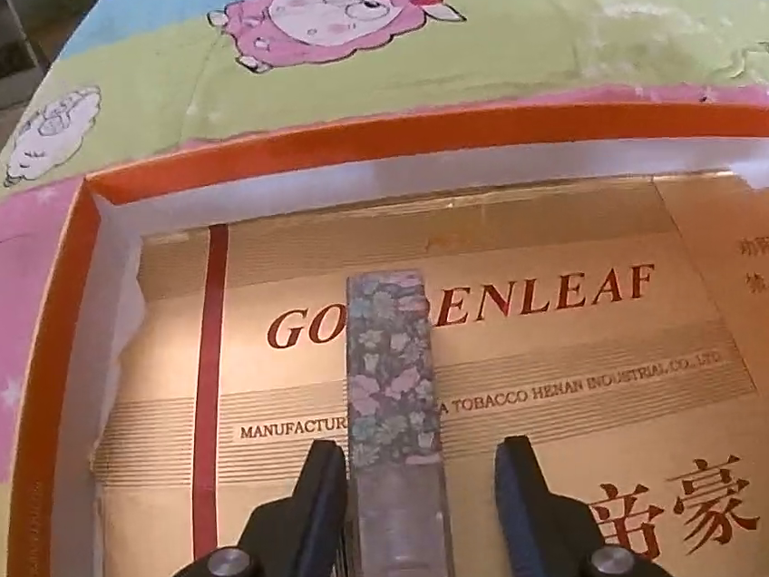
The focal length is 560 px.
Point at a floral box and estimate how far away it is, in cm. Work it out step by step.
Pixel: (396, 405)
Edge pixels: (348, 449), (442, 442)
Apparent size = √((442 - 348)² + (449 - 442)²) = 94 px
Physical size ≈ 1.9 cm
Depth = focal length · physical size / apparent size = 560 · 1.9 / 94 = 11.3 cm
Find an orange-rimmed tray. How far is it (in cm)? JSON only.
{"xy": [53, 405], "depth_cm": 11.5}
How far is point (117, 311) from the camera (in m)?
0.151
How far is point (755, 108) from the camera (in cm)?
15.8
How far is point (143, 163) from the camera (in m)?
0.146
